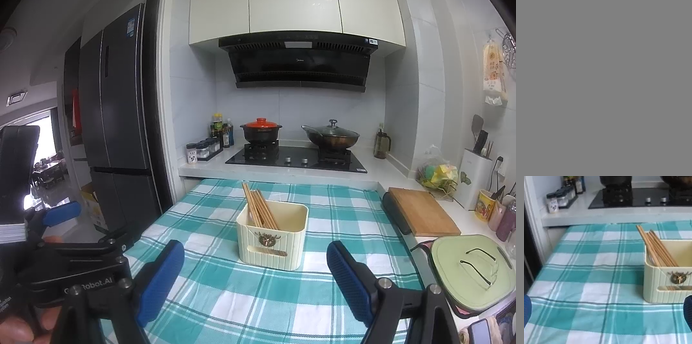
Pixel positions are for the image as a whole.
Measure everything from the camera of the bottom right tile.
### please estimate depth for the teal checked tablecloth at (595, 331)
Roughly 41.6 centimetres.

### Depth order question: does the spot at pixel (527, 195) come after the cream square utensil holder at (675, 275) going away from the camera?
Yes.

### Tell me the distance between the cream square utensil holder at (675, 275) and the spot at pixel (535, 269).
Roughly 88.6 centimetres.

### Find the depth of the spot at pixel (534, 265).
Roughly 103.7 centimetres.

### From this vantage point, how far off is the spot at pixel (653, 311)?
Roughly 45.0 centimetres.

### Along the viewing direction, how far away is the spot at pixel (650, 178)?
Roughly 127.4 centimetres.

### How far is the spot at pixel (598, 180) from me, looking through this camera?
Roughly 132.5 centimetres.

### what's the real distance the teal checked tablecloth at (595, 331) to the spot at pixel (650, 178)
Roughly 122.3 centimetres.

